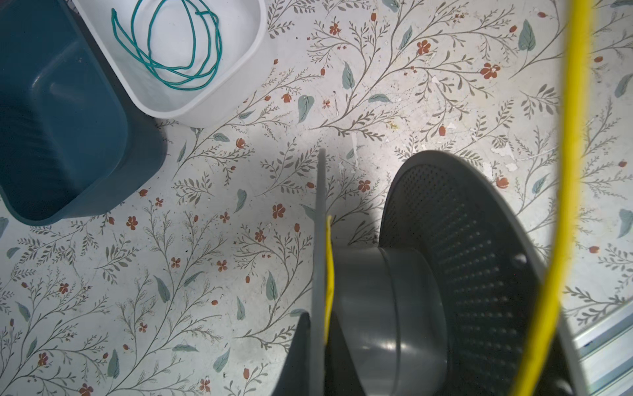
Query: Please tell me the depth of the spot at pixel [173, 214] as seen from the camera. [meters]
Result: 0.283 m or so.
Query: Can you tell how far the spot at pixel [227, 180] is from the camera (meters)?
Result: It's about 0.277 m away.
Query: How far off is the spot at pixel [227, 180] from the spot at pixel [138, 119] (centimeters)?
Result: Looks like 10.9 cm.
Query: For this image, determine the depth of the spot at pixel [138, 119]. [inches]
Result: Somewhere near 9.7 in.
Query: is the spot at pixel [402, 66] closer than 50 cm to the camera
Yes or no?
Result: Yes.
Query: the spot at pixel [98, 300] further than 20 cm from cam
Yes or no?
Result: Yes.
